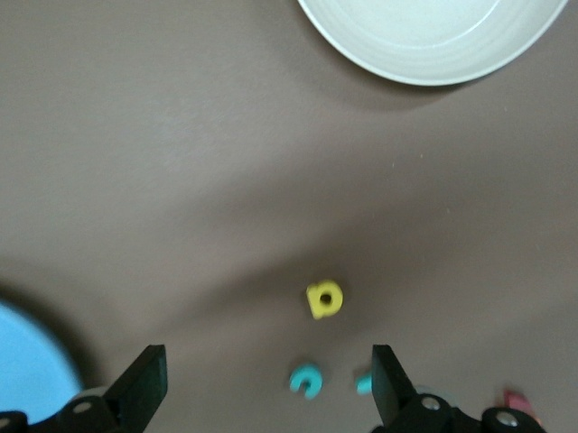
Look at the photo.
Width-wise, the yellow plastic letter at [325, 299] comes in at 1.1 inches.
